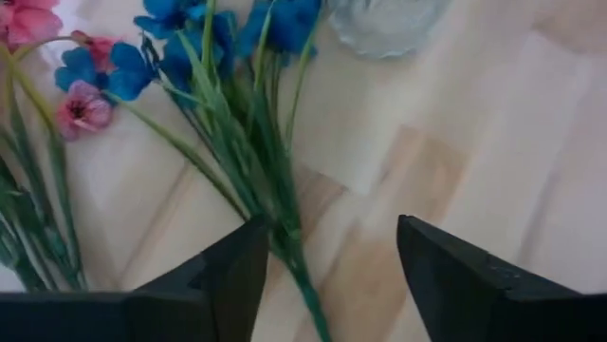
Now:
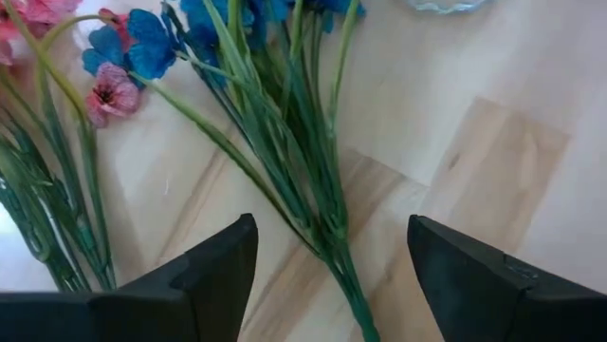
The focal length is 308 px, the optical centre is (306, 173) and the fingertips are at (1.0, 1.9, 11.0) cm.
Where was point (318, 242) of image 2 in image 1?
[276, 243]
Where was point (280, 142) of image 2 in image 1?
[244, 160]
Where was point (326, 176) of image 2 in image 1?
[283, 188]
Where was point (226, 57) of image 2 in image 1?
[198, 86]
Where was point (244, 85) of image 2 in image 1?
[215, 111]
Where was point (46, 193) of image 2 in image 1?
[14, 202]
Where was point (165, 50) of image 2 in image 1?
[142, 77]
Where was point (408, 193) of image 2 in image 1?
[349, 201]
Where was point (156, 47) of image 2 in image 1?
[135, 73]
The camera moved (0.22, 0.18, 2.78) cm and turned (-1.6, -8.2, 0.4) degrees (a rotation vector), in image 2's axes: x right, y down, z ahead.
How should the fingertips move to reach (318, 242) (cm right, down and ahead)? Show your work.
In image 1: (276, 243)
Lens distortion: small
Corrected for the turn = (276, 243) rotated by (1.6, 8.2, -0.4) degrees = (321, 234)
Parallax in y = 234 − 242 = -8 px, too small to triangulate
Estimated depth ≈ 13.8 cm
Right of the camera = (x − centre x) × depth ÷ focal length = (318 − 306) × 13.8 ÷ 308 = 0.5 cm
Down from the camera = (y − centre y) × depth ÷ focal length = (242 − 173) × 13.8 ÷ 308 = 3.1 cm
From the fingertips = (right, down, depth) − fingertips = (0.5, 3.1, 13.8) − (1.0, 1.9, 11.0) = (-0.5, 1.2, 2.8) cm
Between the fingers? no
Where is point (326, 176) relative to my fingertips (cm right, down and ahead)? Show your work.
In image 1: (283, 188)
Lens distortion: small
Corrected for the turn = (283, 188) rotated by (1.6, 8.2, -0.4) degrees = (327, 179)
Parallax in y = 179 − 176 = 3 px, too small to triangulate
Estimated depth ≈ 13.9 cm
Right of the camera = (x − centre x) × depth ÷ focal length = (326 − 306) × 13.9 ÷ 308 = 0.9 cm
Down from the camera = (y − centre y) × depth ÷ focal length = (176 − 173) × 13.9 ÷ 308 = 0.1 cm
From the fingertips = (right, down, depth) − fingertips = (0.9, 0.1, 13.9) − (1.0, 1.9, 11.0) = (-0.1, -1.8, 2.9) cm
Between the fingers? no
